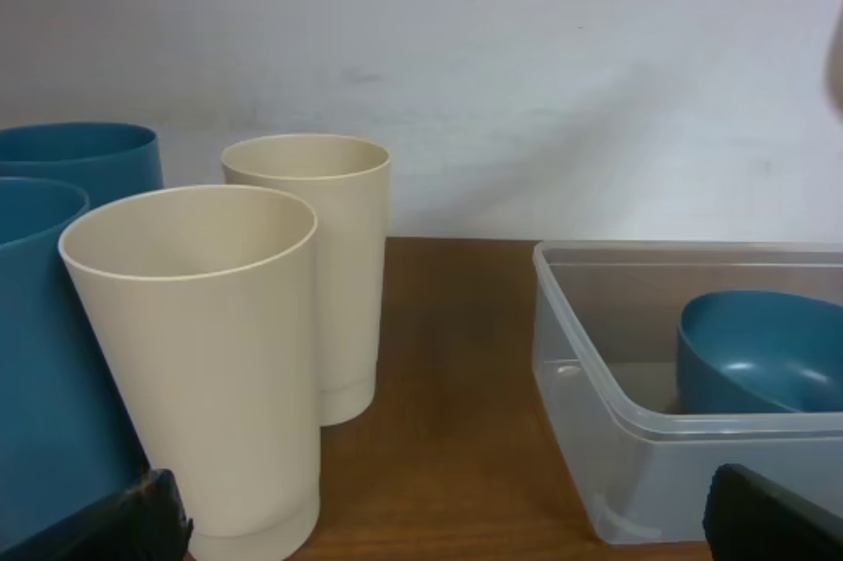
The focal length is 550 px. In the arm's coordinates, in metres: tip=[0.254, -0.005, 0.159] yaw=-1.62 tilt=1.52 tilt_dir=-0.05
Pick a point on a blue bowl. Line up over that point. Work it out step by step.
Blue bowl: at (780, 351)
Spot straight below the gripper: below the picture
Offset right in the picture ≈ 0.256 m
Offset up in the picture ≈ 0.269 m
Picture right, in the arm's axes = (cos(yaw), sin(yaw)) = (cos(-1.62), sin(-1.62)) = (-0.049, -0.999)
Picture up, in the arm's axes = (-sin(yaw), cos(yaw)) = (0.999, -0.049)
Move = offset right × picture right + offset up × picture up = 0.256 × (-0.049, -0.999) + 0.269 × (0.999, -0.049) = (0.256, -0.269) m
Goal = tip + move = (0.254, -0.005) + (0.256, -0.269) = (0.510, -0.274) m
Distance to move = √(0.256² + (-0.269)²) = 0.371 m
Lined up before moving (within 0.02 m)? 0.371 ≥ 0.02, so no
